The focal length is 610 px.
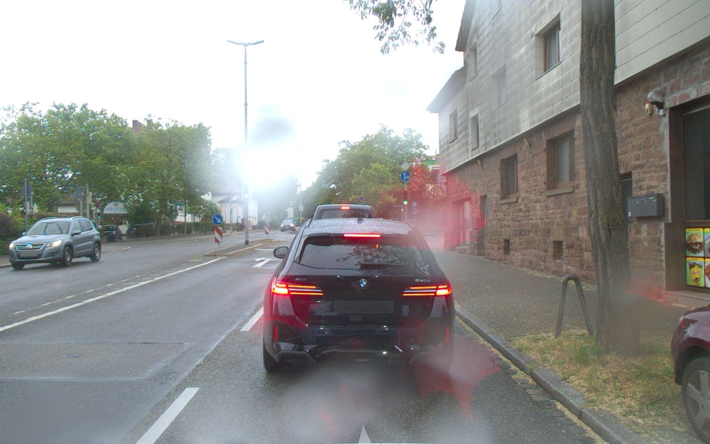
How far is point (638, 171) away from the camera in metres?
10.9

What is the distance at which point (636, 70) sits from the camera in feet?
33.9

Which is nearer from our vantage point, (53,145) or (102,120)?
(53,145)

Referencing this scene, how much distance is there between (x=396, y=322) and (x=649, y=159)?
288 inches

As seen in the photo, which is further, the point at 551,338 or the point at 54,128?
the point at 54,128

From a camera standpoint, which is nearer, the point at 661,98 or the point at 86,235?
the point at 661,98

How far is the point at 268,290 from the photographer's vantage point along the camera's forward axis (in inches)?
207

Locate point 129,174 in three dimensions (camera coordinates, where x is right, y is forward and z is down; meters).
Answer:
(-20.09, 54.23, -4.03)

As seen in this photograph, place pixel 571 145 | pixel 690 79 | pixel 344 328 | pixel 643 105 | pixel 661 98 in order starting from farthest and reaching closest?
pixel 571 145
pixel 643 105
pixel 661 98
pixel 690 79
pixel 344 328

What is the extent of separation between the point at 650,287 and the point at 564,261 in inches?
147

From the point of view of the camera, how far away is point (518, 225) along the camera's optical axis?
17.6 meters

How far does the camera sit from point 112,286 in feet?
44.4

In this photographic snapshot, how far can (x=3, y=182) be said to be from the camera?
51025 millimetres

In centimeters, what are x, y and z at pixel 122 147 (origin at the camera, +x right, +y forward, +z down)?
(-2250, 5891, -686)

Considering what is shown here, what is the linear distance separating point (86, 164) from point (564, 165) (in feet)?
157

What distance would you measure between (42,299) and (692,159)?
11.7 meters

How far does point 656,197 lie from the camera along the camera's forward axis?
9989mm

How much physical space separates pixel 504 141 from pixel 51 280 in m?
12.9

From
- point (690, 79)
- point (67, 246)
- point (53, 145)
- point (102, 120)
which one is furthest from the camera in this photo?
point (102, 120)

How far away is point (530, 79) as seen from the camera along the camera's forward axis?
51.2ft

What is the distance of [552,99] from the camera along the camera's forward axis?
14.1 metres

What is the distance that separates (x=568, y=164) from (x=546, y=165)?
3.18 feet

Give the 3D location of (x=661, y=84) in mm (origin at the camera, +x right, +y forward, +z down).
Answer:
(5106, 10029, -2176)
